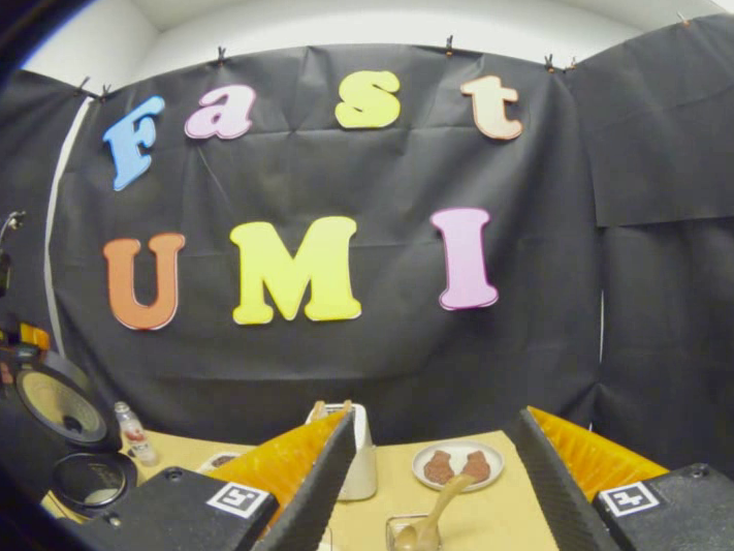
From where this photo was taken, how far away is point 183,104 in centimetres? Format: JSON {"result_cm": 86.4}
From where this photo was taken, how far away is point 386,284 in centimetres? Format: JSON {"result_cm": 88.3}
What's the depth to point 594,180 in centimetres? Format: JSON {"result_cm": 90.1}
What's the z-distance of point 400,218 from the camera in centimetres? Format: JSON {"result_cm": 90.5}
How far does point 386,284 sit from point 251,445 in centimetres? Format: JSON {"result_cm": 67.1}
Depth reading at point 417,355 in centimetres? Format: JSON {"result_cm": 85.7}
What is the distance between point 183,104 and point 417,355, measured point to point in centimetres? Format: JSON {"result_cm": 119.6}
